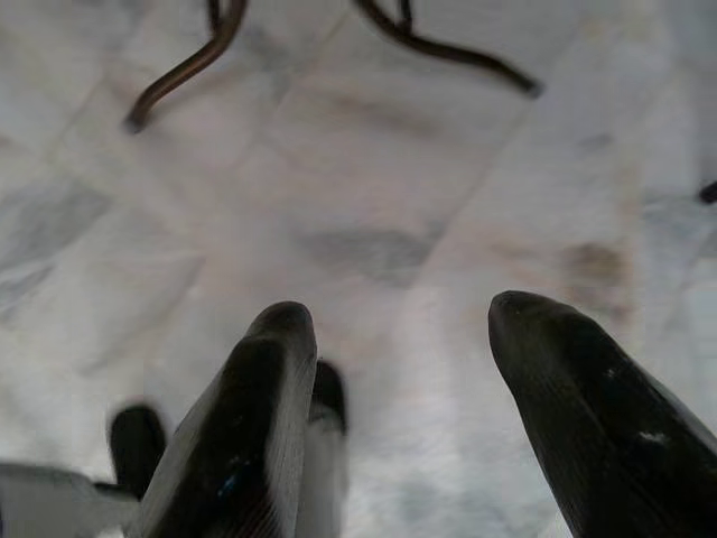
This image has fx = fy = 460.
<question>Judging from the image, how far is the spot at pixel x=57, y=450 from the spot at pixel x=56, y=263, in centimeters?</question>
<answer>Straight line: 27.1cm.</answer>
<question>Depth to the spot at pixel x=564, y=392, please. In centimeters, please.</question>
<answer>It's 6.8cm away.</answer>
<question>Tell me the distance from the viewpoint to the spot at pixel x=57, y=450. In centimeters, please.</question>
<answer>Close to 63.8cm.</answer>
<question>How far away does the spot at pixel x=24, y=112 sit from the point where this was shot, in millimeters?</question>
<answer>It's roughly 820mm from the lens.</answer>
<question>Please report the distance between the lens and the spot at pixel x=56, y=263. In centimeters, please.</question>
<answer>Looks like 69.1cm.</answer>
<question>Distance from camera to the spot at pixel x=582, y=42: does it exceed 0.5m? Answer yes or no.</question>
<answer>yes</answer>
